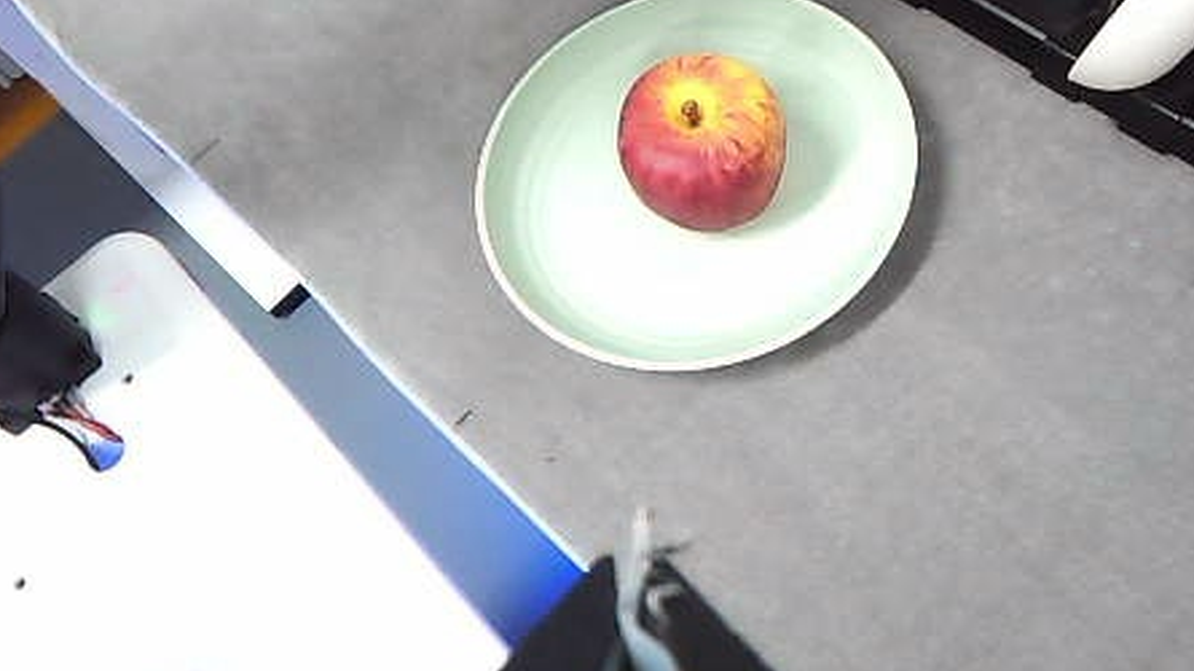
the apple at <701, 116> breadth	3 inches
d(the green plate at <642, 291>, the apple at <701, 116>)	3 inches
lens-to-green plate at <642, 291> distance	21 inches
